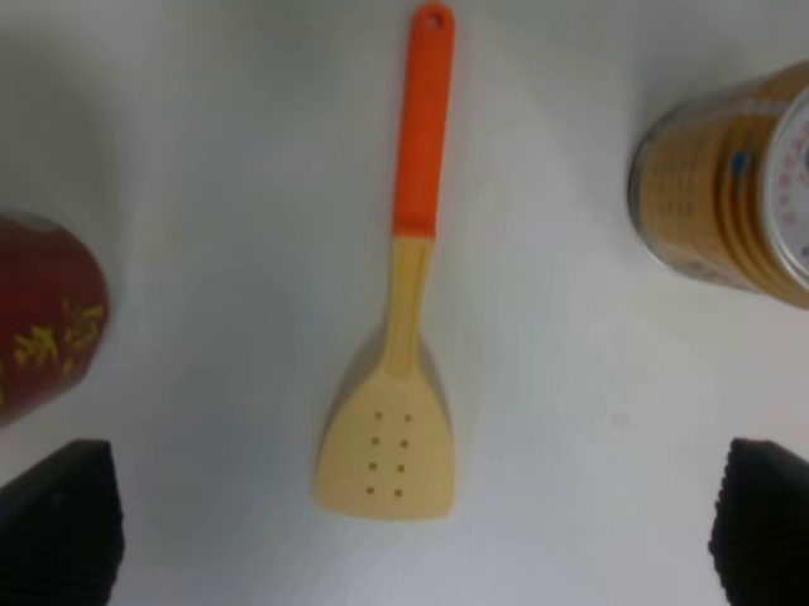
From the wrist camera view, is the gold can at (738, 190) on the gripper's left side?
1: No
2: Yes
Answer: 1
How far must the end effector move forward until its tips are level with the spatula at (407, 317)?
1: 22.1 cm
2: 12.5 cm
Answer: 2
is it lined up with the spatula at (407, 317) within 1.3 cm or not
1: No
2: Yes
Answer: 1
I'm the arm. In my wrist camera, how far is the gold can at (738, 190) above or below where I'm pointing?
1: up 2.9 cm
2: down 2.9 cm
Answer: 1
Quick one: depth of the gold can at (738, 190)?
1: 28.1 cm
2: 11.3 cm
3: 44.3 cm
4: 17.8 cm
Answer: 4
